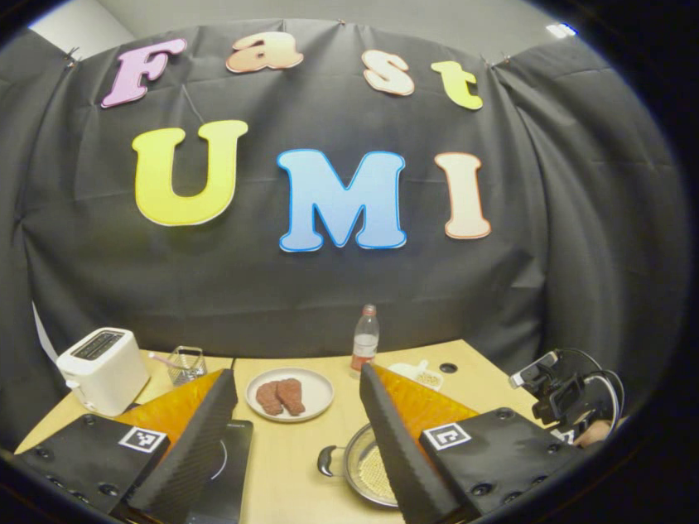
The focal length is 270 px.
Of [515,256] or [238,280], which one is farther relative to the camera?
[515,256]

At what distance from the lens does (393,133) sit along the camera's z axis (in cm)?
66.8

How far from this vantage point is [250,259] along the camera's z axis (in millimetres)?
604

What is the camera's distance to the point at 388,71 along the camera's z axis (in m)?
0.67

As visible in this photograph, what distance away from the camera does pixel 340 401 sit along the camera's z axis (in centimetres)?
53.3

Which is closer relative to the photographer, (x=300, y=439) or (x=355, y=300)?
(x=300, y=439)

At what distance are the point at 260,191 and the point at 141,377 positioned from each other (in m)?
0.61

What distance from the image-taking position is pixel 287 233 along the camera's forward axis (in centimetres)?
62.0

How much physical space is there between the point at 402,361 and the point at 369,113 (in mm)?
790

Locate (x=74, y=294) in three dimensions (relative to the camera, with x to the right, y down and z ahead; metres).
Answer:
(-0.795, 0.125, 0.455)

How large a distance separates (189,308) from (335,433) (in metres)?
0.50

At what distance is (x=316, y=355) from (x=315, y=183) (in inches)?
21.13

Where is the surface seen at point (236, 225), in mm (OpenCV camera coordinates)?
(-264, -98, 577)

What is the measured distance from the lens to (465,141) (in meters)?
0.73

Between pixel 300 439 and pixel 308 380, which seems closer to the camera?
pixel 300 439

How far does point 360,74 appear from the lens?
626 mm

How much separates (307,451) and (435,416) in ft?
1.46

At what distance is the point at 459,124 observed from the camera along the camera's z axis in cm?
72.4

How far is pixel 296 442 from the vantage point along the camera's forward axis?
0.39m

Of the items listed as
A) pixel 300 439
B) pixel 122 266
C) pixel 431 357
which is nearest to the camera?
pixel 300 439

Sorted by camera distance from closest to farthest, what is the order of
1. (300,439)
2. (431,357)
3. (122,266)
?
(300,439) < (122,266) < (431,357)

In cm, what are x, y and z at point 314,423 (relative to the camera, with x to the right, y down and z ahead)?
(-5.1, 38.3, 45.3)

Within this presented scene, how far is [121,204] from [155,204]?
10.7 centimetres
